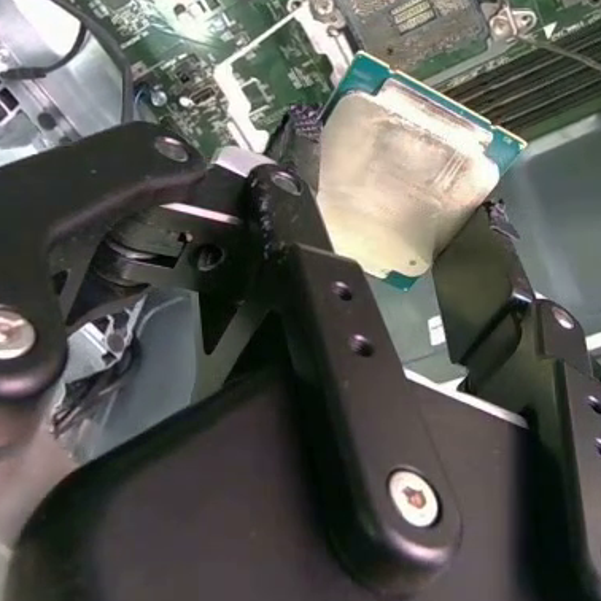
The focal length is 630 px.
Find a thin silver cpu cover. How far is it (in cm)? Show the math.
Pixel: (409, 162)
Edges: (323, 133), (466, 219)
Apparent size = sqrt((466 - 323)^2 + (219 - 133)^2) = 167 px
Real size: about 4.0 cm
Depth = focal length * real size / apparent size = 630 * 4.0 / 167 = 15.1 cm
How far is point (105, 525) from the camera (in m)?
0.053
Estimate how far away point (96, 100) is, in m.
0.343
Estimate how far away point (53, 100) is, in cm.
34.4
